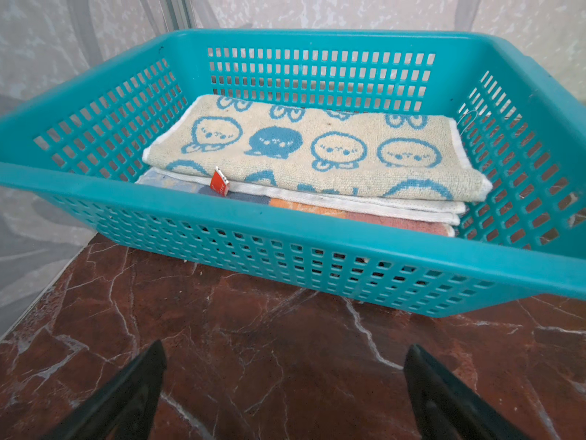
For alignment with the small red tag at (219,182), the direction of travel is left.
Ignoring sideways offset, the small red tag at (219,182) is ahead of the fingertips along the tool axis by 13 centimeters.
